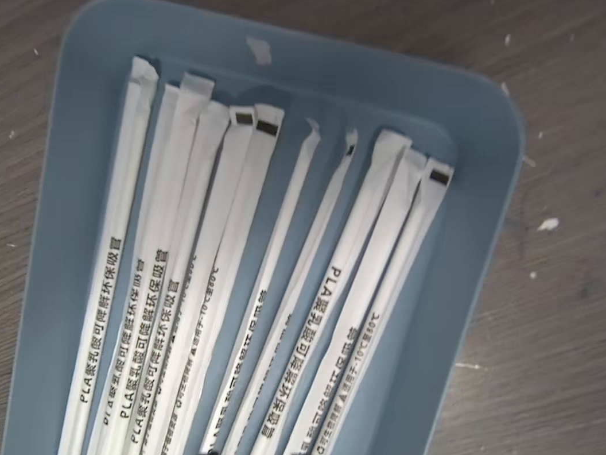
At what distance from the camera does point (396, 172) appear?
A) 0.19 metres
B) 0.10 metres
A)
what depth is point (63, 29) at
A) 0.04 metres
B) 0.02 metres
C) 0.19 metres
D) 0.09 metres
C)
More than 0.14 metres between the camera and point (161, 213)?
A) No
B) Yes
B)
How far away does point (156, 367) sit from the point where this was shot?
A) 0.43 metres
B) 0.63 metres
C) 0.19 metres
D) 0.29 metres
C)
i need the depth for point (347, 143)
A) 0.19 metres
B) 0.35 metres
A)
From where this photo was taken, how far away is point (318, 364)?
A) 0.43 metres
B) 0.20 metres
B)
